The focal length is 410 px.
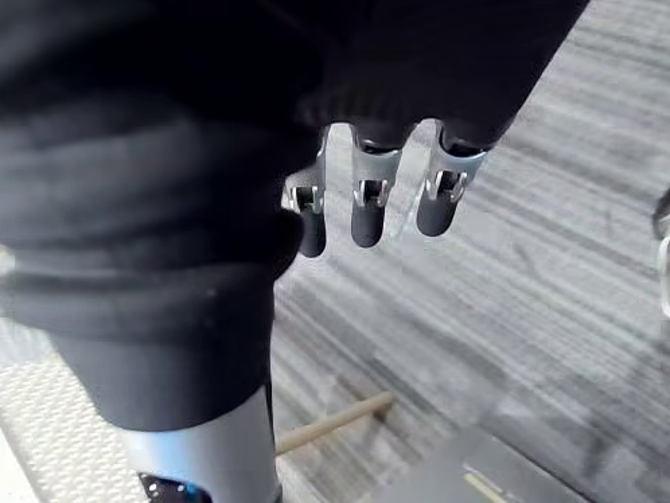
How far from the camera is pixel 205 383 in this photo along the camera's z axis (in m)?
0.06

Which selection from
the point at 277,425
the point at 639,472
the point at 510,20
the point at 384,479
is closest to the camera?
the point at 510,20

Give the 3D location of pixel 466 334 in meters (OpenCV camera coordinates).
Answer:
(0.202, 0.128, 0.611)

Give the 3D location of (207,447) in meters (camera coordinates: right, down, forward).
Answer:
(-0.020, 0.031, 0.061)

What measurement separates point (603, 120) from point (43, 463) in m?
0.68

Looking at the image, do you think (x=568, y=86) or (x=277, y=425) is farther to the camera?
(x=277, y=425)

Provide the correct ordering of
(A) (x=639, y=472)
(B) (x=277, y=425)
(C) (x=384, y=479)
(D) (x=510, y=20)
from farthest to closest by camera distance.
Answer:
(B) (x=277, y=425) → (C) (x=384, y=479) → (A) (x=639, y=472) → (D) (x=510, y=20)

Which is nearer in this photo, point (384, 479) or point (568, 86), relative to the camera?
point (568, 86)

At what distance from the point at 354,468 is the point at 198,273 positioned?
86.9 cm

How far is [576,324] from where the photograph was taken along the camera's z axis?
507 millimetres

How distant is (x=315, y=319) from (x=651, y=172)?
597 mm

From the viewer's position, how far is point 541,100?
1.718ft

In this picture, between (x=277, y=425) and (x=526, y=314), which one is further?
(x=277, y=425)

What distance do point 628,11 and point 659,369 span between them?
15.84 inches

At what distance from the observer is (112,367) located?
2.09 inches

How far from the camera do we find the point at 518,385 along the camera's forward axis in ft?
1.84

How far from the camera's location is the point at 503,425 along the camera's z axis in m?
0.58

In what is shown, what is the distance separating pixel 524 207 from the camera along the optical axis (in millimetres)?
544

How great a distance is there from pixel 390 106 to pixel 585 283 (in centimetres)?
52.2

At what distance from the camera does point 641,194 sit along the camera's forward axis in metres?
0.46

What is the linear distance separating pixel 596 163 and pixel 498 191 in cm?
11.9

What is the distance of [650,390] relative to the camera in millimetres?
454

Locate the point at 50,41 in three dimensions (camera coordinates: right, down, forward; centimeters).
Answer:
(-2.4, -1.8, 3.7)
